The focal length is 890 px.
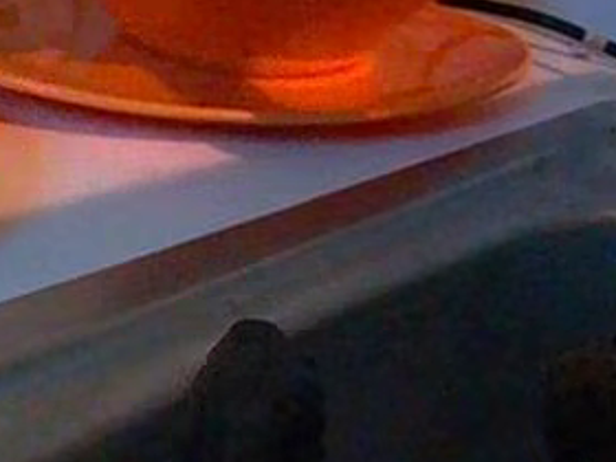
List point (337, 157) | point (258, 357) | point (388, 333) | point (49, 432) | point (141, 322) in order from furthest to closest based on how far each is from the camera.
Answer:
1. point (337, 157)
2. point (388, 333)
3. point (141, 322)
4. point (49, 432)
5. point (258, 357)

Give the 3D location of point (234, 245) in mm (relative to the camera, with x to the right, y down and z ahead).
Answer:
(-16, 3, 201)

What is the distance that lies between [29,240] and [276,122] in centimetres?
8.3

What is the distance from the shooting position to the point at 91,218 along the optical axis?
20.7 cm

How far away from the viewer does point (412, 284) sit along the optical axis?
0.683ft

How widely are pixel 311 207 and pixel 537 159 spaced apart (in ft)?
0.294

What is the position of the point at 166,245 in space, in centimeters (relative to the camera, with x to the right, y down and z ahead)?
(-3.1, 0.3, 20.0)

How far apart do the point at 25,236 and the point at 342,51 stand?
126 millimetres

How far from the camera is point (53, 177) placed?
8.71 inches

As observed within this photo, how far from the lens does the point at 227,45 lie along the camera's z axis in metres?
0.269

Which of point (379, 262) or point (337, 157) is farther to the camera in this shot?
point (337, 157)

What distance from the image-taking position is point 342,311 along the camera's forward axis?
193mm

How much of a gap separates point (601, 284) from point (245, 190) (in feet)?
0.349

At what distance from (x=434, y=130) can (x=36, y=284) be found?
148mm

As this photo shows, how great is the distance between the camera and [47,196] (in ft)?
0.696

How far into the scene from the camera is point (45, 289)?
0.174 m

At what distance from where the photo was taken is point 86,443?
5.77 inches

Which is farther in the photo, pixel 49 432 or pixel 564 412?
pixel 49 432

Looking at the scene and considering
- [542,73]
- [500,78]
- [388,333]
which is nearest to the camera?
[388,333]

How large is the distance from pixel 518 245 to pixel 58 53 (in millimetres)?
148

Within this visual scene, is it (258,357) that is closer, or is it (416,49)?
(258,357)

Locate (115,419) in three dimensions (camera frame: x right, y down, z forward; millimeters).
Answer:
(-32, 32, 151)

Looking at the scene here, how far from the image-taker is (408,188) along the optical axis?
0.242 metres
